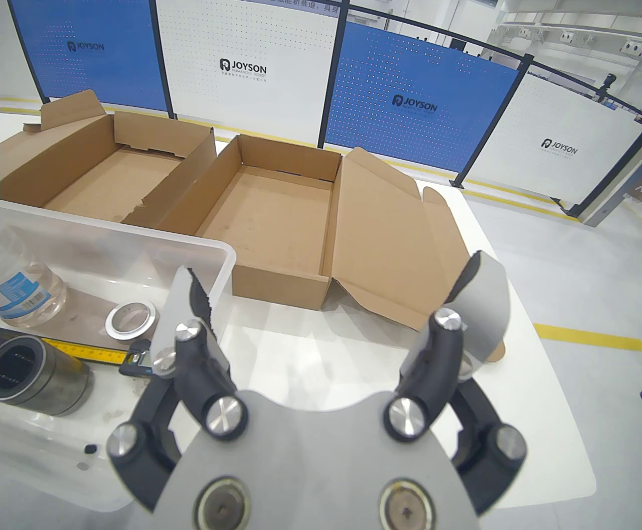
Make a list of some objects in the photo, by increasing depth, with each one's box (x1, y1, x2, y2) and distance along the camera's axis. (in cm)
1. white tape roll: [105, 301, 157, 341], 25.9 cm
2. open cardboard box: [0, 90, 216, 222], 40.3 cm
3. open cardboard box: [124, 135, 469, 330], 42.2 cm
4. white partition panel: [156, 0, 337, 145], 196.4 cm
5. blue partition panel: [326, 23, 517, 172], 201.2 cm
6. white partition panel: [469, 75, 642, 203], 204.9 cm

